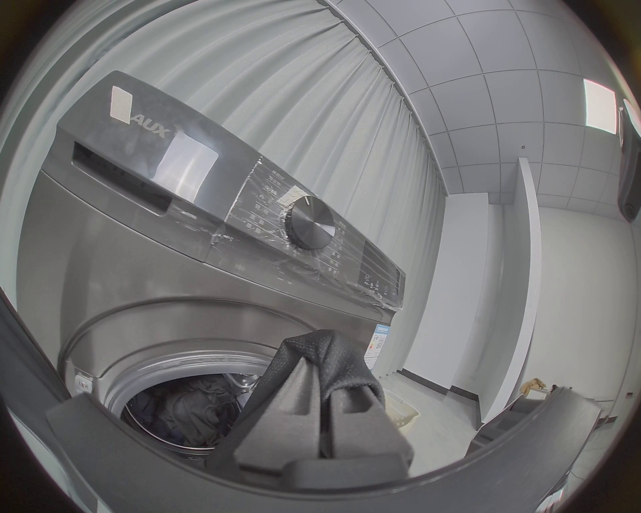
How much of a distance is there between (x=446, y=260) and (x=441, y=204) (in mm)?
906

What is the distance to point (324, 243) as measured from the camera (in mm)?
191

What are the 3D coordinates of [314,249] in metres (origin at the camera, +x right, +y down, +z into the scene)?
(-0.004, -0.007, 0.198)

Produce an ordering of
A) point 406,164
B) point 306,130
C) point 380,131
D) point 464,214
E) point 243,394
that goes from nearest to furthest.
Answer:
point 243,394 → point 306,130 → point 380,131 → point 406,164 → point 464,214

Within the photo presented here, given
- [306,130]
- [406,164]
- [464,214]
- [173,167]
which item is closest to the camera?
[173,167]

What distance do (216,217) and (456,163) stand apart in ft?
9.996

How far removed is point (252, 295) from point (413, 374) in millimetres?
2667

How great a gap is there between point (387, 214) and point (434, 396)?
2141 mm

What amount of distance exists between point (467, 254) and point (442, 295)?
69.8 centimetres

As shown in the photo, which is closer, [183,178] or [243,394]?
[183,178]

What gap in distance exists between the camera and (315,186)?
84.6 cm

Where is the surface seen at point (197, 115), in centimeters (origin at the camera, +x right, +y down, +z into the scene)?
(-11.6, -13.5, 11.6)

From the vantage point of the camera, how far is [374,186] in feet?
3.726

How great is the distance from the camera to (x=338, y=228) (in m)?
0.231

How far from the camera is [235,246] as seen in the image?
0.148 meters

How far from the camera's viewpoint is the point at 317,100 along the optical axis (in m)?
0.794

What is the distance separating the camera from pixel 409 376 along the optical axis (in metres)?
1.878

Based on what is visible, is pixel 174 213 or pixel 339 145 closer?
pixel 174 213

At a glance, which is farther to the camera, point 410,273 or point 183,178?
point 410,273

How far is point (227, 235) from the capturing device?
0.142 metres

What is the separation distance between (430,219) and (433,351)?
172.3 centimetres

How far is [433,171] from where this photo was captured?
2.034 m

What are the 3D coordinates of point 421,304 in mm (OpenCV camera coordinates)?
(1336, 639, 2012)
